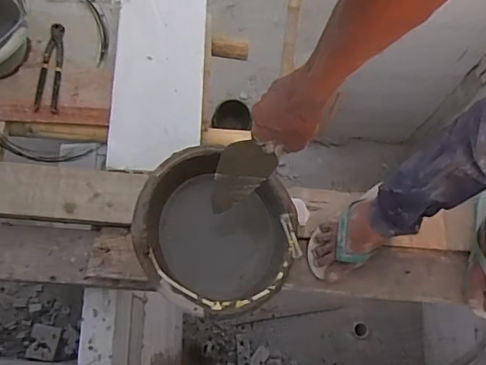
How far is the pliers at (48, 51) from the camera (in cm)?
118.1
